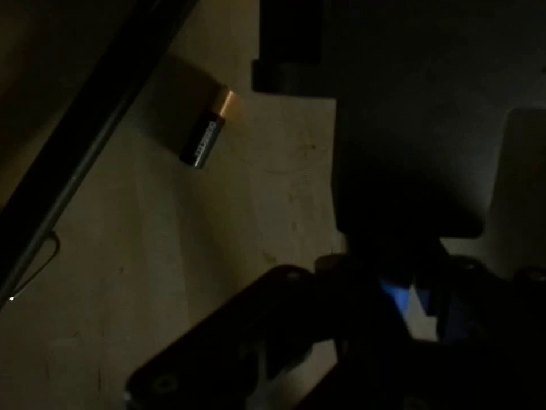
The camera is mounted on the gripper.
How much distance lies between the dark rod at (59, 165) and the battery at (208, 127), point to point? Report lengths in millimeters. Roughly is fine. Return JSON.
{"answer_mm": 76}
From the camera, how far is the dark rod at (59, 165)? Report lengths in millimeters. Roughly is fine. Return JSON.
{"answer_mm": 219}
For my depth test, please say which of the battery at (208, 127) and point (426, 109) is the farther object. Return JSON.
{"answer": "battery at (208, 127)"}
Let me know the depth of point (252, 263). Report lengths in millimeters. Roughly is fine. Return JSON.
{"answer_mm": 231}
What's the camera's distance to point (542, 216)? Report lengths in millimeters. Roughly is fine. Return JSON.
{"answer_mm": 201}
